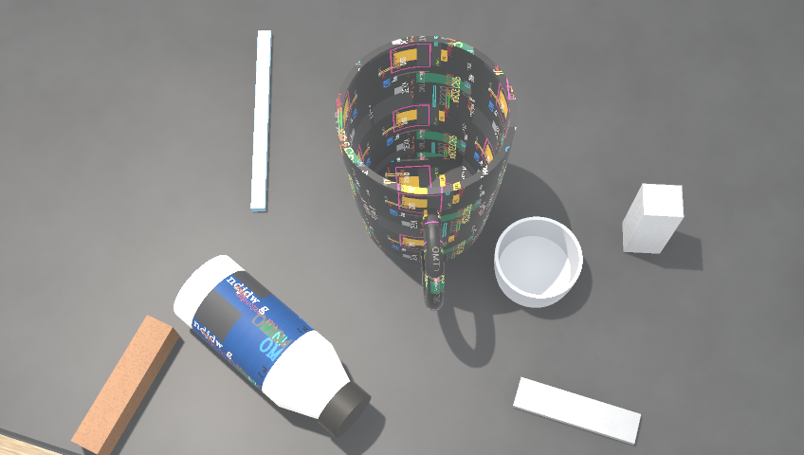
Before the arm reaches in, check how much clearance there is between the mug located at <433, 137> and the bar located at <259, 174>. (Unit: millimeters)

60

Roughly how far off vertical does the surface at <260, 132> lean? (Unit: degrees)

90

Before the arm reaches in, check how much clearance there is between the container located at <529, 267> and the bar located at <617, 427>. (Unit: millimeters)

44

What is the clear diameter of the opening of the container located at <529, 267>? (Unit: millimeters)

48

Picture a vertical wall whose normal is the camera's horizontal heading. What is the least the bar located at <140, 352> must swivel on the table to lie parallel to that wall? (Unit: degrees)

65

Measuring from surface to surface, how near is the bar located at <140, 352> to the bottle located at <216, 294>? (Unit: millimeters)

7

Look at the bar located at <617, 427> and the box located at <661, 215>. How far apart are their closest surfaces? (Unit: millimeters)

96

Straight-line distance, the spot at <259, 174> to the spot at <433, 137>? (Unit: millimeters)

114

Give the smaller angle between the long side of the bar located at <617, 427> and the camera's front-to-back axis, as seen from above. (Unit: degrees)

70

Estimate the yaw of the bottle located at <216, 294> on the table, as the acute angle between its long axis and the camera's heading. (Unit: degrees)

48

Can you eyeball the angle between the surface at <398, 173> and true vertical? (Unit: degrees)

90

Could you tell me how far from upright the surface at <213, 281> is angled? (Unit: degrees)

81

